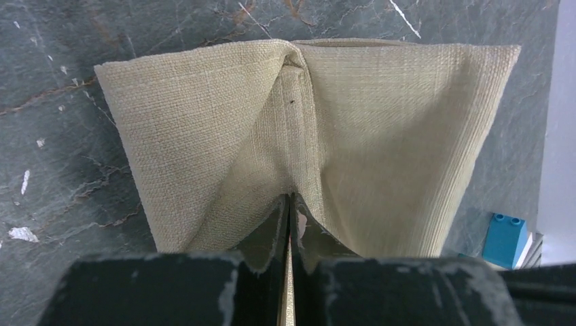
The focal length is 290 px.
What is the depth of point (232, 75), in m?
0.110
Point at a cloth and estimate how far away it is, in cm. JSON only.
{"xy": [346, 121], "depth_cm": 13.3}
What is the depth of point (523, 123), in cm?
37.8
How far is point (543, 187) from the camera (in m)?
0.499
